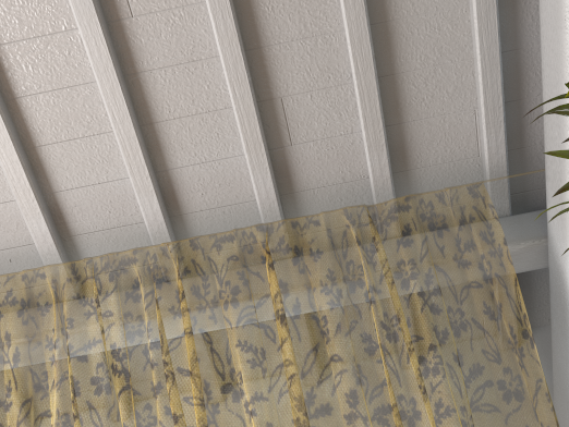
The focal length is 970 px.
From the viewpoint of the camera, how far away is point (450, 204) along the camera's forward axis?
412 inches

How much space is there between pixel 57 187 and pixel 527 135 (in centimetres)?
175

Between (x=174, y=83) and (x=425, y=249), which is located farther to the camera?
(x=425, y=249)

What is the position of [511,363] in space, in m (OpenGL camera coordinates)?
(2.37, -1.56, -10.10)

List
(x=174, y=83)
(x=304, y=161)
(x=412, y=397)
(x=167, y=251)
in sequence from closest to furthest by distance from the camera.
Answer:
(x=174, y=83) → (x=304, y=161) → (x=412, y=397) → (x=167, y=251)

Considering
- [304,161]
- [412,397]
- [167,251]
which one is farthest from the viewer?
[167,251]

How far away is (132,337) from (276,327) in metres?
1.88

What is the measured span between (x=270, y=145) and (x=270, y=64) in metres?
0.33

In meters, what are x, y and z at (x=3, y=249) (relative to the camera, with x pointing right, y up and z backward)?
(-1.08, -0.14, -3.72)

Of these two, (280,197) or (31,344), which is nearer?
(280,197)

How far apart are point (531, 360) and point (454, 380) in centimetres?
83

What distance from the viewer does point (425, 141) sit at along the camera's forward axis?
3560 mm

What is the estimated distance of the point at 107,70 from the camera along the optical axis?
3235 millimetres

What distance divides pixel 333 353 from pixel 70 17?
7.90 metres

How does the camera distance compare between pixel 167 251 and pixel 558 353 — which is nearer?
pixel 558 353

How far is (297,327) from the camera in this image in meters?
11.3

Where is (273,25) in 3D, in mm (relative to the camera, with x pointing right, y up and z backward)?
(-39, 632, -3253)

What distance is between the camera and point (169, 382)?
58.4 ft

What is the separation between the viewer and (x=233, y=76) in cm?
328

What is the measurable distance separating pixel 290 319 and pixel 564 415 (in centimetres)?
757

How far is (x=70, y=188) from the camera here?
141 inches

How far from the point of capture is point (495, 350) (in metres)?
10.3

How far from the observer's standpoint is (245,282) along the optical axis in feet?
36.5
